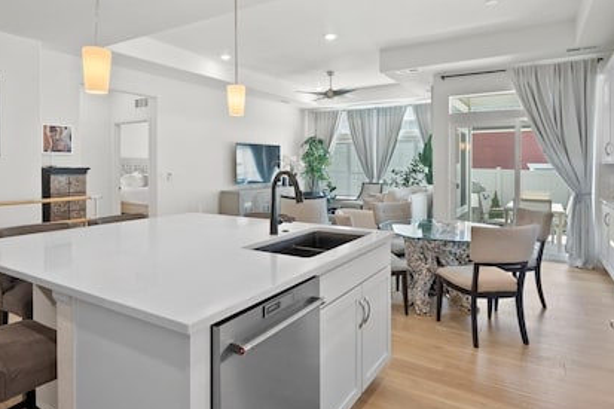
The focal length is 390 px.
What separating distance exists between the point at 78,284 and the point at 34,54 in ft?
13.1

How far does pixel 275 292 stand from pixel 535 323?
9.31 feet

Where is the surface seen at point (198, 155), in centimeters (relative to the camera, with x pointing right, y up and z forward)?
(-186, 86, 658)

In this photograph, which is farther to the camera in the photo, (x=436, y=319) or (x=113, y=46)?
(x=113, y=46)

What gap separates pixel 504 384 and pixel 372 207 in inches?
125

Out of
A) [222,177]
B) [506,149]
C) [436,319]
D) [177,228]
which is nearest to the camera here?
[177,228]

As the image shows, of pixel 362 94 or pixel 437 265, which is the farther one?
pixel 362 94

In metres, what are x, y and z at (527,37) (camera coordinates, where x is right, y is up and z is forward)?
(2.54, 1.93, 4.30)

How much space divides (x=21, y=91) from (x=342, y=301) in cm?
417

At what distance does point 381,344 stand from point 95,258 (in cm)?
157

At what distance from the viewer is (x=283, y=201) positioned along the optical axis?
5.34m

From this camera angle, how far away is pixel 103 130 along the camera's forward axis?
728cm

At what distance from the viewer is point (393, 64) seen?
527cm

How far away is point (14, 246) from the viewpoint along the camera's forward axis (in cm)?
193

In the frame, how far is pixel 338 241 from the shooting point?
2342 millimetres

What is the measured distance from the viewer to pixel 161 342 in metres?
1.14

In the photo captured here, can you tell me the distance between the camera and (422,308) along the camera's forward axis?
3474 mm

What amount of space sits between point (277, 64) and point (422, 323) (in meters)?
4.59

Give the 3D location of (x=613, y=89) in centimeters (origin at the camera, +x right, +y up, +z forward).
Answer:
(310, 117, 383)

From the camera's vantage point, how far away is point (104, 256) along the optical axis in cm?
172

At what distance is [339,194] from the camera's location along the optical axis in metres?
9.50

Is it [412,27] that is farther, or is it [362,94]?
[362,94]

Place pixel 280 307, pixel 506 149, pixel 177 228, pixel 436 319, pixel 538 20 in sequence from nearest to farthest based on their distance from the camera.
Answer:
pixel 280 307 < pixel 177 228 < pixel 436 319 < pixel 538 20 < pixel 506 149
